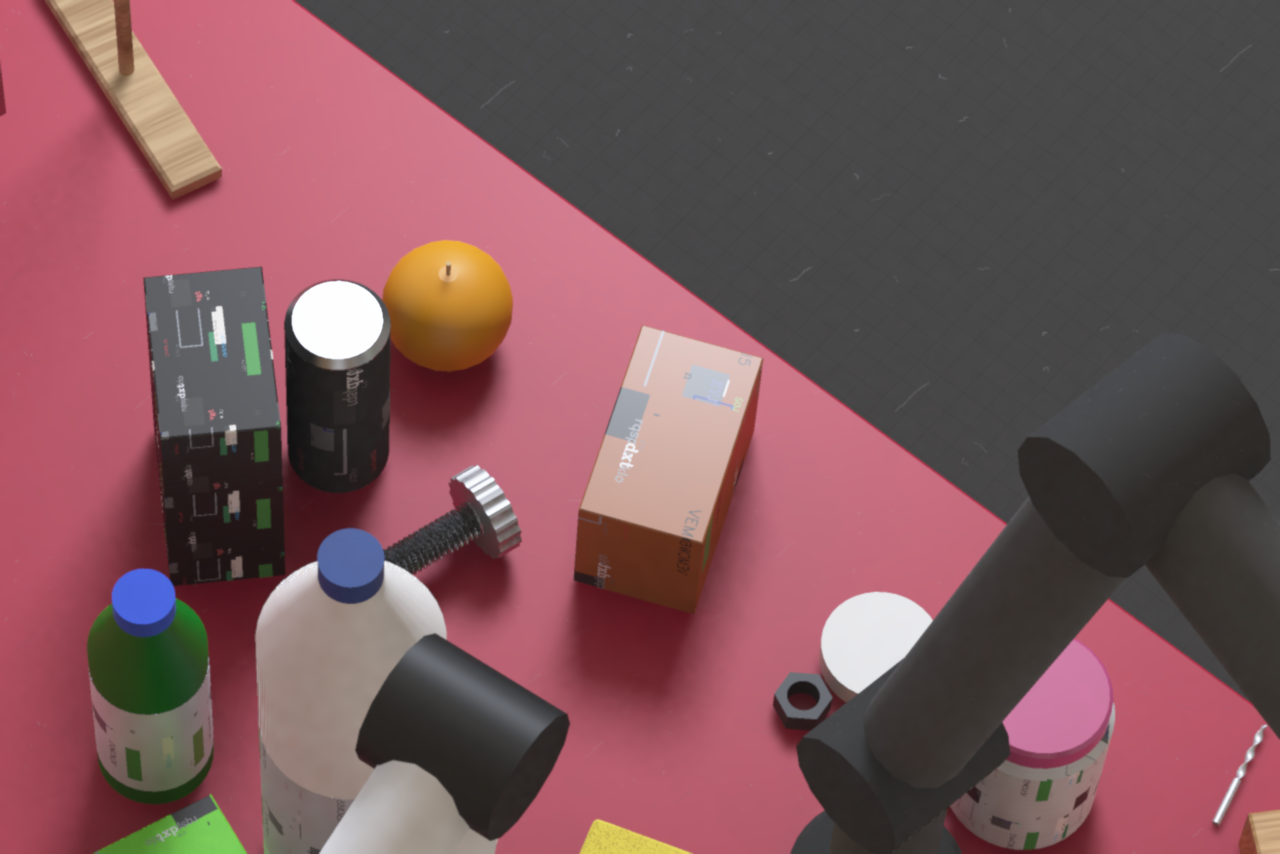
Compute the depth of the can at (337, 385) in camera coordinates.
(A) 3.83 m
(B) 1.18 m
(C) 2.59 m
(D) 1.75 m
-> C
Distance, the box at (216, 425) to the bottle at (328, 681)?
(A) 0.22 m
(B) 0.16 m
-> A
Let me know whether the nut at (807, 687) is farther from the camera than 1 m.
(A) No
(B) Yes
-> B
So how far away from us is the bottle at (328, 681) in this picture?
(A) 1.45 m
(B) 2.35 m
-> B
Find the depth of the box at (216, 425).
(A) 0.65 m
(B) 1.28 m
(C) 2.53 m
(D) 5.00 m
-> C
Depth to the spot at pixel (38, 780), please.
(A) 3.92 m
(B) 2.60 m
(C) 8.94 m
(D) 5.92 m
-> B
